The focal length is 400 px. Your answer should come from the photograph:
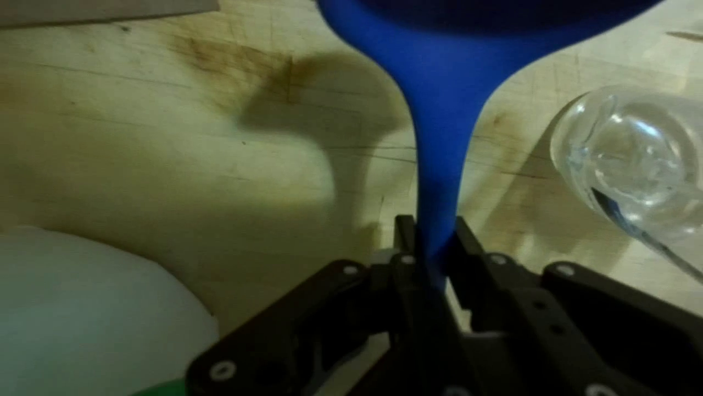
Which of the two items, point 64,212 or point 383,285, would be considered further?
point 64,212

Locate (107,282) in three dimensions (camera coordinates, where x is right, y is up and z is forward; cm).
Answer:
(-11.8, -4.0, 19.4)

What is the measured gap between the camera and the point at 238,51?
196 mm

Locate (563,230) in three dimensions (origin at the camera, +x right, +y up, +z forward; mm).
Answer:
(132, -20, 255)

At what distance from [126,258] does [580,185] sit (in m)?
0.247

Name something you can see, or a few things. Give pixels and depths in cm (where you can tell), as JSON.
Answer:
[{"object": "clear pump bottle", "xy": [632, 159]}, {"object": "blue spoon", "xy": [447, 76], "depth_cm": 11.7}]

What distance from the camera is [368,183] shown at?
0.230 meters

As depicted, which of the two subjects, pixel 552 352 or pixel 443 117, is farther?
pixel 443 117

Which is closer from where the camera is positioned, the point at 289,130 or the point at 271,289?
the point at 289,130

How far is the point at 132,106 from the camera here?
20.2 cm

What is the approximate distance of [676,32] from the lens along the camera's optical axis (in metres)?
0.212

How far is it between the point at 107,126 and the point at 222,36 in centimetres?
7.5

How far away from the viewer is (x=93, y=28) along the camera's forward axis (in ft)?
0.610

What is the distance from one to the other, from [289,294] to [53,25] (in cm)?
17.6

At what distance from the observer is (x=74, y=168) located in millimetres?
211

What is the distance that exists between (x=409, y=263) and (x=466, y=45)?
0.214ft

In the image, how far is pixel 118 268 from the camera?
0.206 m

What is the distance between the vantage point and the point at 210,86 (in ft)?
0.660
